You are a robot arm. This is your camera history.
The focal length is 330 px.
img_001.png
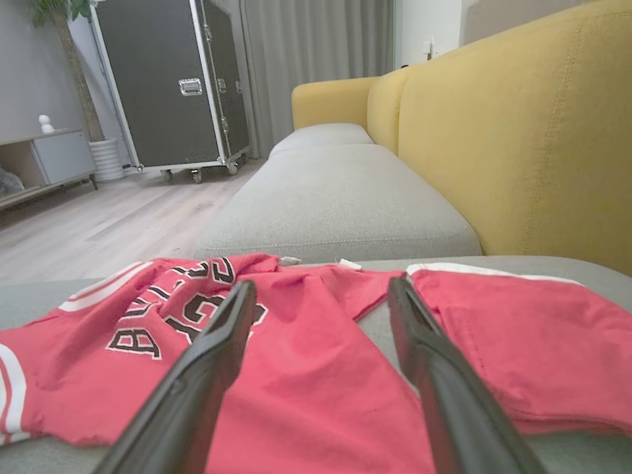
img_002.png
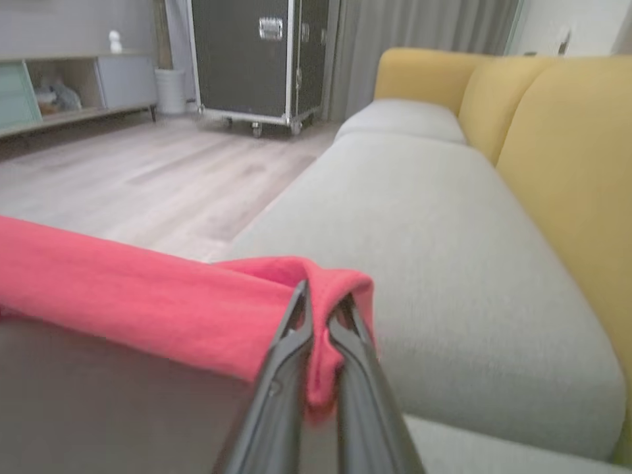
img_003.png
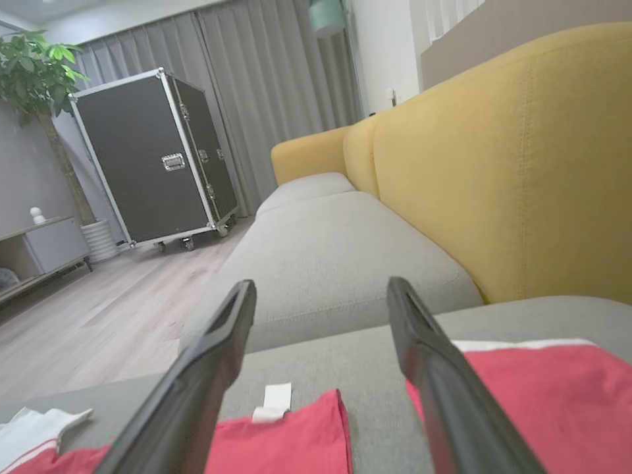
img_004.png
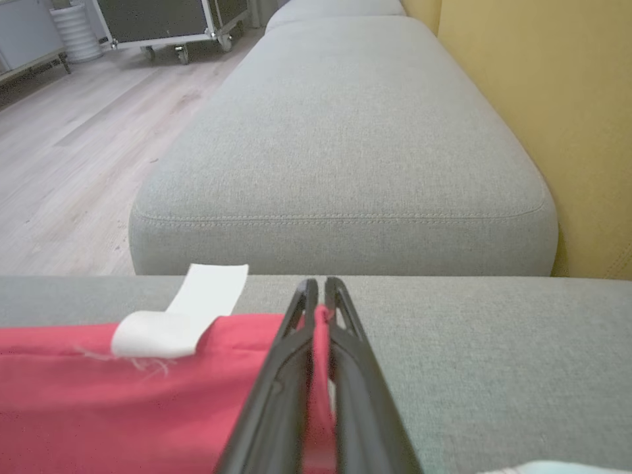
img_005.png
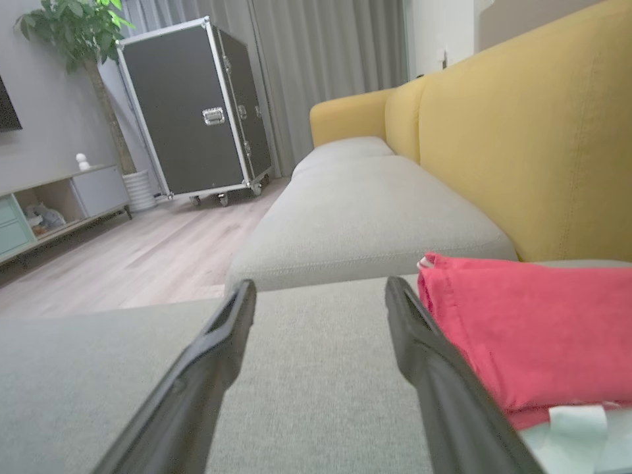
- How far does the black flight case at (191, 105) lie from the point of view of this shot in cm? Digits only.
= 248.4
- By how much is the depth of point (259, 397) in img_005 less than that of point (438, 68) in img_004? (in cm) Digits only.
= 43.0
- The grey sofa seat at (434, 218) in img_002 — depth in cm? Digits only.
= 58.7
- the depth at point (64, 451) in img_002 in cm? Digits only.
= 19.5
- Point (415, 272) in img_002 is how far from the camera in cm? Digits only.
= 44.2
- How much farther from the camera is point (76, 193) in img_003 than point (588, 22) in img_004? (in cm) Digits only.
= 251.8
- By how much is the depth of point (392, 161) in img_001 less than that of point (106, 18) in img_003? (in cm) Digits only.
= 208.6
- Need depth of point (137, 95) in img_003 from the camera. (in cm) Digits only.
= 234.2
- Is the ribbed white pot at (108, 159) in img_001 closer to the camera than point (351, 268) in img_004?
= no
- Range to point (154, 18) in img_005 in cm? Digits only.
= 333.1
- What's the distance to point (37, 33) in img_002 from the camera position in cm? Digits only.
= 201.7
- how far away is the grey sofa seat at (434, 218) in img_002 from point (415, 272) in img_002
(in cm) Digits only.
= 18.4
